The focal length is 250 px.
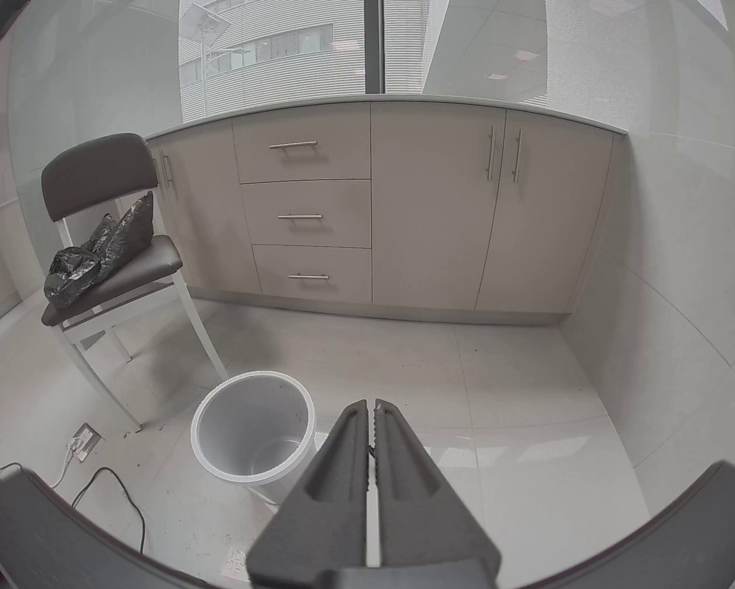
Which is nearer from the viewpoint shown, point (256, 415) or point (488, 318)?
point (256, 415)

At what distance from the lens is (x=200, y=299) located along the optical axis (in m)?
1.150

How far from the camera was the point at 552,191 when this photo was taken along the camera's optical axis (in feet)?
1.993

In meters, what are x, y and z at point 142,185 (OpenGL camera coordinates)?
(-0.737, 0.334, -0.601)

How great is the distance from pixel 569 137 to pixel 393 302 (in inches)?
30.63

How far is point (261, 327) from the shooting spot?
3.258 feet

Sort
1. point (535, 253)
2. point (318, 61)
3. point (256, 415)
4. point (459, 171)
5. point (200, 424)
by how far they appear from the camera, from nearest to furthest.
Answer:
point (200, 424) < point (256, 415) < point (459, 171) < point (535, 253) < point (318, 61)

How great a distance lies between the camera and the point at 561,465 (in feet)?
1.620

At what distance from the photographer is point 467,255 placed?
2.519ft

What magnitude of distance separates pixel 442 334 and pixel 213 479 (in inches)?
33.85

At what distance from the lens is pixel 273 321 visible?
1.024 meters

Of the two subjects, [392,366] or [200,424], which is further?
[392,366]

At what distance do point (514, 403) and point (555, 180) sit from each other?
0.671 m

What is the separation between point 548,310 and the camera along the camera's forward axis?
0.831 metres

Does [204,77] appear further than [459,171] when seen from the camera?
Yes

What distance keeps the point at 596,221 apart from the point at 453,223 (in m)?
0.497

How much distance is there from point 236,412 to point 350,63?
4.390ft

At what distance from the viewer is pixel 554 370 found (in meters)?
0.752

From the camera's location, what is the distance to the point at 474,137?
572 mm

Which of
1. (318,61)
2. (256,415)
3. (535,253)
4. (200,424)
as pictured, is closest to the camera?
(200,424)

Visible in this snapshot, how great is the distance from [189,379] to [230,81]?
1406 mm

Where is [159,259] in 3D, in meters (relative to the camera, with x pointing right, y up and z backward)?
(-0.500, 0.073, -0.497)

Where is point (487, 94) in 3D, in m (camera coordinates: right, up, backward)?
(0.530, 0.853, -0.836)
